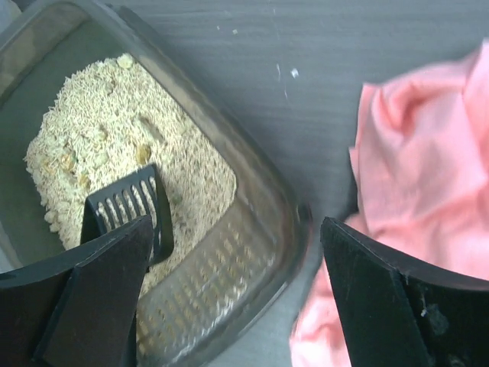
To back off from the black slotted scoop near (130, 198), should the gripper slide right or left?
right
Is your hand currently to the right of the litter box near (209, 300)? Yes or no?
yes
Given the cloth near (420, 152), is the litter box near (209, 300) left or right of it in the image?
left
When the litter box near (209, 300) is moved to the cloth near (420, 152), is the motion up or down in the image?
up
Thinking about the black slotted scoop near (130, 198), would the cloth near (420, 152) need to go farther away from the camera or closer to the camera to end up in the same spot?
farther
